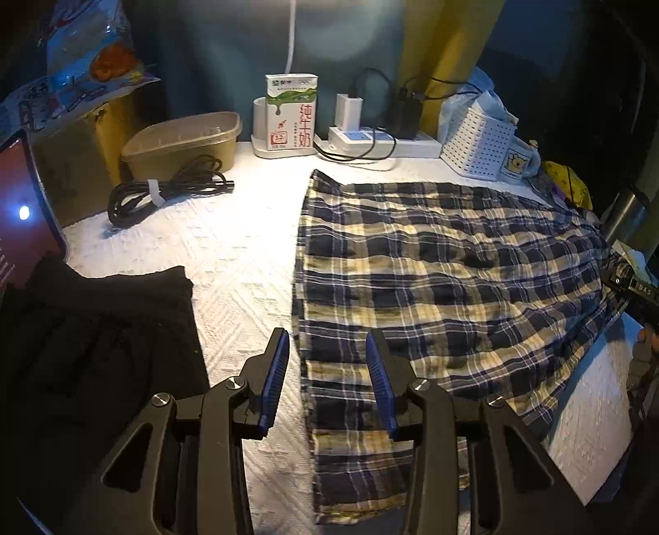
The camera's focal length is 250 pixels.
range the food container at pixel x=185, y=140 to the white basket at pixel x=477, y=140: 39.8 cm
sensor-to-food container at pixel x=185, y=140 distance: 23.0 cm
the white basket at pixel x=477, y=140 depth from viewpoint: 29.5 cm
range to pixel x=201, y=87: 26.0 cm
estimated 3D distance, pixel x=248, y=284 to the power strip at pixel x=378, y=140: 28.8 cm
